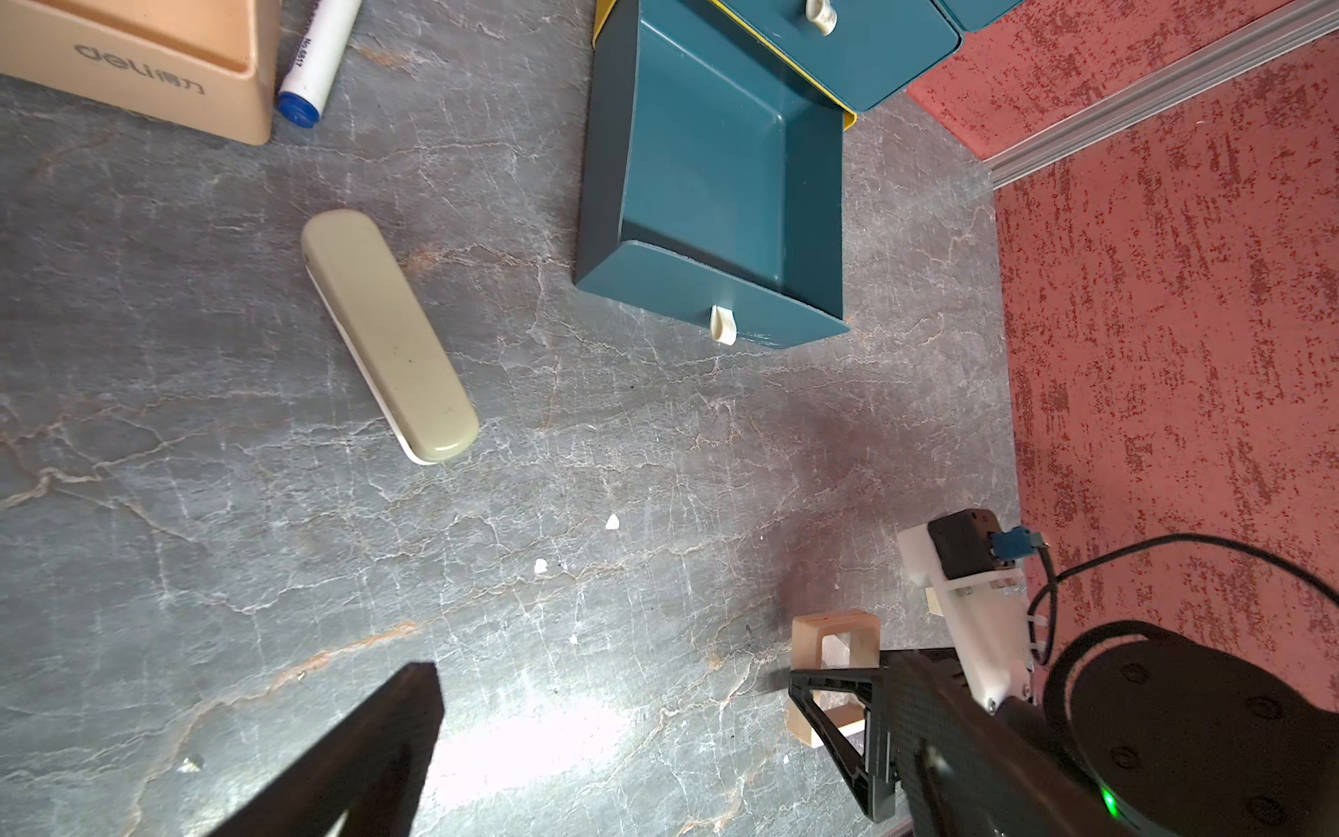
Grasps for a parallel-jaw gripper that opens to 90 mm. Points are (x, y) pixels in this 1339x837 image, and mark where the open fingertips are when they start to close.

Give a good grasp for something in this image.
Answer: [[329, 375], [443, 331]]

